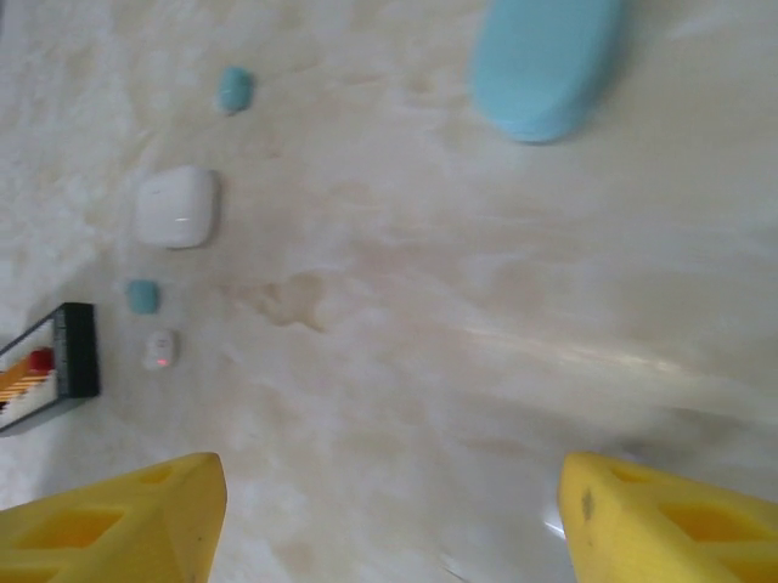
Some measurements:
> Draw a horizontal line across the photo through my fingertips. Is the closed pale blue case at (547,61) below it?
no
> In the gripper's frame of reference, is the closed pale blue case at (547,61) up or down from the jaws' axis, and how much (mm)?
up: 74 mm
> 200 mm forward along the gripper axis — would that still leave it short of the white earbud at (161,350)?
no
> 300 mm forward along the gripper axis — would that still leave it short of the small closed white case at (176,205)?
no
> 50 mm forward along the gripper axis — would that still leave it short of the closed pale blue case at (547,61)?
yes
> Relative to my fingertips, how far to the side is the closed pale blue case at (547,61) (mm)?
right: 46 mm
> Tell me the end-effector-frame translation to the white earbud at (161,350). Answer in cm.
left: 12.9 cm, down: 7.2 cm, forward: 16.0 cm
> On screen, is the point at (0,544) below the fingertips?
yes
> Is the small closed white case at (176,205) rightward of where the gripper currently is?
no
